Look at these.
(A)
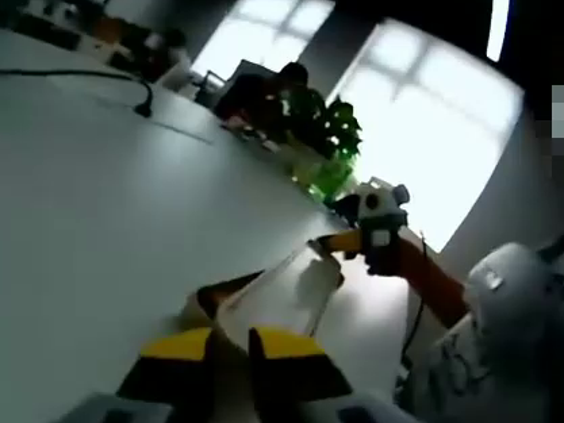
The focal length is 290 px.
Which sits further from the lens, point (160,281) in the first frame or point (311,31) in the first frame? Point (311,31) in the first frame
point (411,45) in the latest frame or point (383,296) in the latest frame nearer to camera Point (383,296) in the latest frame
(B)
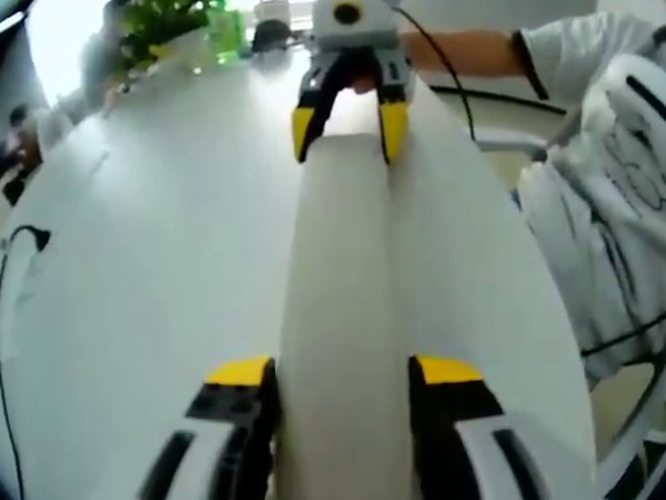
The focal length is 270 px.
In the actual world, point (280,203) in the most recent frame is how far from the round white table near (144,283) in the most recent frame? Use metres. 0.13 m
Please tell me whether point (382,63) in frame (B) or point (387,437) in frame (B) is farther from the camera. Point (382,63) in frame (B)
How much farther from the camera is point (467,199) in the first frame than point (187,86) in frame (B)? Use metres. 1.61 m
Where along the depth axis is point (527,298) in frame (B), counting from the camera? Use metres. 0.14 m
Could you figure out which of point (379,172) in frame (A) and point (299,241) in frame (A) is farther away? Point (379,172) in frame (A)
